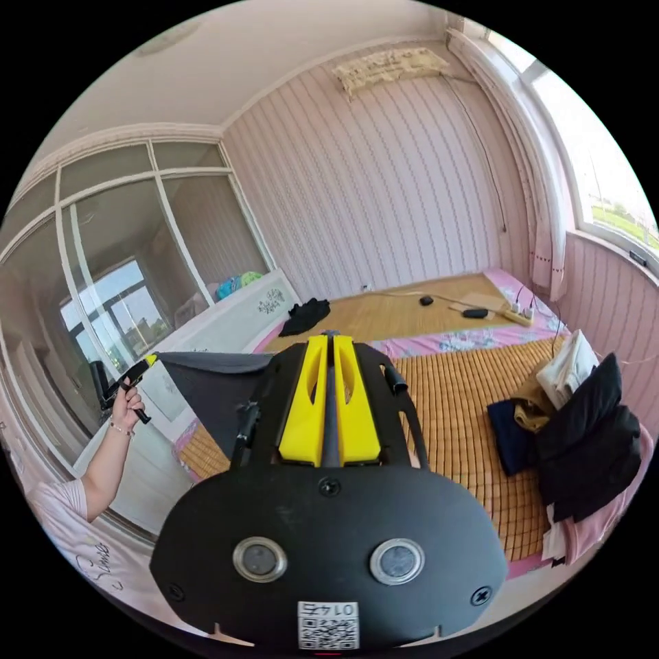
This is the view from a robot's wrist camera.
Need depth of pixel (x=315, y=291) from the camera. Measure in m.
2.08 m.
Pixel (x=334, y=194) farther than pixel (x=438, y=316) by? Measure in m.
0.37 m.
dist pixel (x=438, y=316) to pixel (x=182, y=308)? Measure in m.
1.87 m.
What's the camera depth reading for pixel (x=366, y=190)? Measure in m.
1.31 m.
